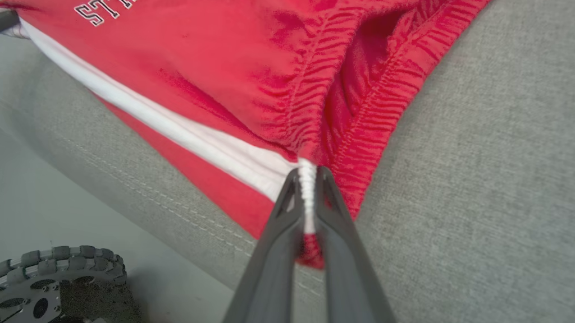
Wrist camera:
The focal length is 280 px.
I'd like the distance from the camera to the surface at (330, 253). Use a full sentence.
Looking through the camera, the surface at (330, 253) is about 6.9cm away.
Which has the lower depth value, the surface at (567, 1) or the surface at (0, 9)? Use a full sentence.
Looking at the surface at (567, 1) and the surface at (0, 9), the camera sits closer to the surface at (567, 1).
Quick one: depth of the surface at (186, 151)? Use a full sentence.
The distance between the lens and the surface at (186, 151) is 14.4cm.
